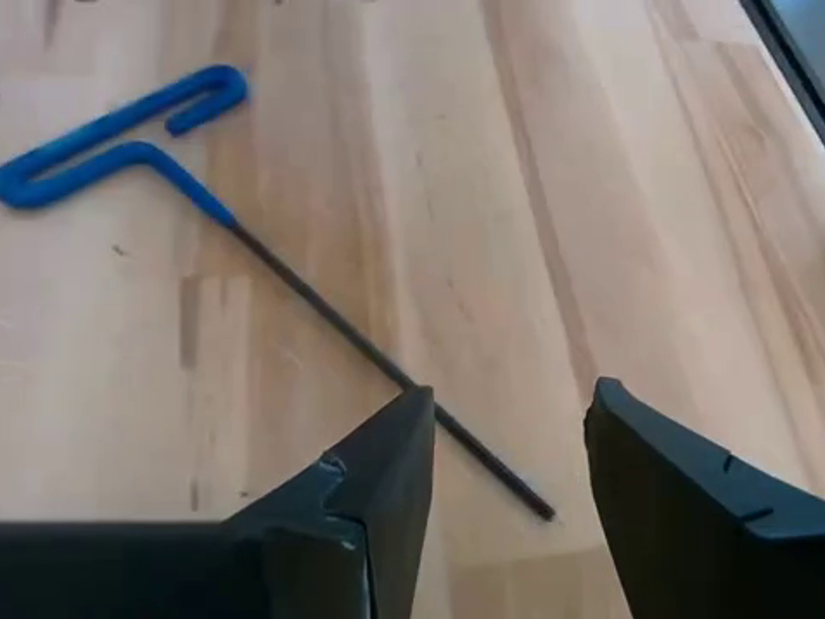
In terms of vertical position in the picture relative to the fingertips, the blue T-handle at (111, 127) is further up.
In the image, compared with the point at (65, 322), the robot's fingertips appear lower.
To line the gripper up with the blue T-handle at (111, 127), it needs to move 0.114 meters to the left.
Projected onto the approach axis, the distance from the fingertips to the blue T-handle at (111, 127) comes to 0.078 meters.
